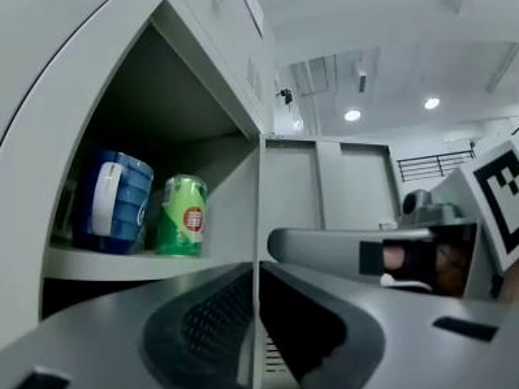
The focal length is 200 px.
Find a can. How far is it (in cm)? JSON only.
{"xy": [180, 237], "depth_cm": 23.5}
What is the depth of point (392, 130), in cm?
499.0
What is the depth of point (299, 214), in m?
0.293
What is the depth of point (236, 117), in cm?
28.9
